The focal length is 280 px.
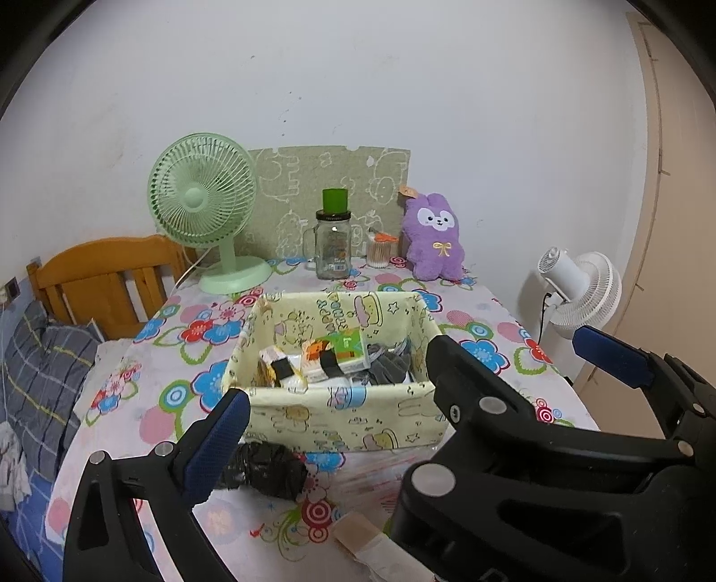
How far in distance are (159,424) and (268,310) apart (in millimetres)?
200

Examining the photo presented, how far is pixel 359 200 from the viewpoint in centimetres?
63.1

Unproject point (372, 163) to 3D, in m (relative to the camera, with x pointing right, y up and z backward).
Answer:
(0.027, 0.353, -0.584)

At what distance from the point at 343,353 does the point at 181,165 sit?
403 mm

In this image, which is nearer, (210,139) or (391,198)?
(210,139)

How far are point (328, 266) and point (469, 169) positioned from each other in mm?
449

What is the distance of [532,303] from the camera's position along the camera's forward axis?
851 mm

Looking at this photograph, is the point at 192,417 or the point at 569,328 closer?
the point at 192,417

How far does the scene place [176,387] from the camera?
29.9 cm

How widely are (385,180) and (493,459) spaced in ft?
2.171

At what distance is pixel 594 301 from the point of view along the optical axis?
54.4 cm

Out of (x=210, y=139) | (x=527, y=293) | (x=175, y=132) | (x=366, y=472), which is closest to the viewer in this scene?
(x=366, y=472)

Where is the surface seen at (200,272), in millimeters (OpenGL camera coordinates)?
(-400, 100, -600)

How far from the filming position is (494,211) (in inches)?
26.29

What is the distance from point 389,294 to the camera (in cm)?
32.5

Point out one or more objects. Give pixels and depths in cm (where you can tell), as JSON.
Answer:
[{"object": "green tissue pack", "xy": [339, 351], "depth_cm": 28.6}, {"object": "pale yellow cartoon-print fabric bin", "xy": [339, 428], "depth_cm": 21.5}, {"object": "yellow cartoon pack", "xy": [279, 364], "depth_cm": 24.6}, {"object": "wooden chair", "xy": [103, 276]}, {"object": "small cup", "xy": [377, 252], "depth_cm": 62.1}, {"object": "dark rolled cloth", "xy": [264, 467], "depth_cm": 19.0}]

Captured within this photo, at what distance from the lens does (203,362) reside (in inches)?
13.51

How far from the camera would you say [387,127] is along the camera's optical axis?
1.766ft
